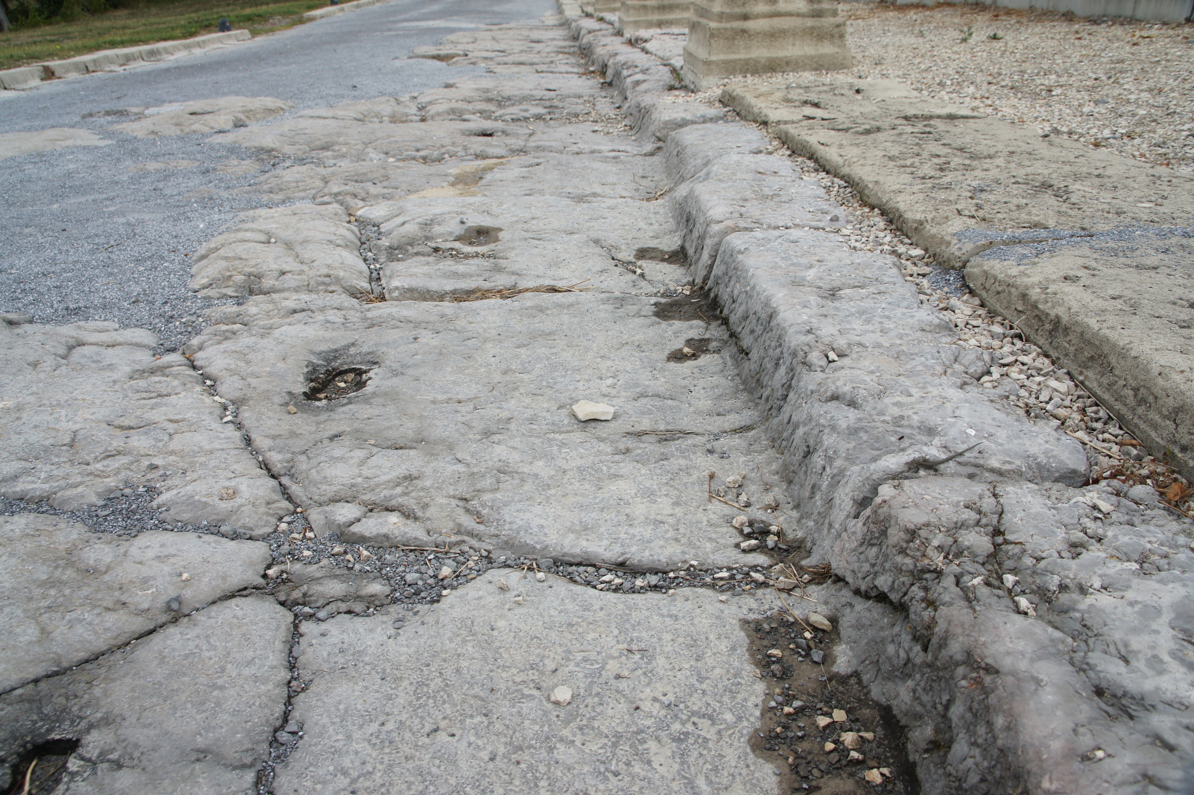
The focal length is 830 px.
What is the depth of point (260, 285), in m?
2.048
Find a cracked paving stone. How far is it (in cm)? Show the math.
Pixel: (498, 423)
Opposite edges: (197, 361), (775, 475)
Span in pixels = √((775 − 197)² + (475 − 361)²) = 589 px
Physical span ≈ 112.0 cm
Depth = focal length × physical span ÷ span in pixels = 830 × 112.0 ÷ 589 = 157.8 cm
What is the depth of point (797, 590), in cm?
123.9
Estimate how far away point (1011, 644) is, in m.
0.944
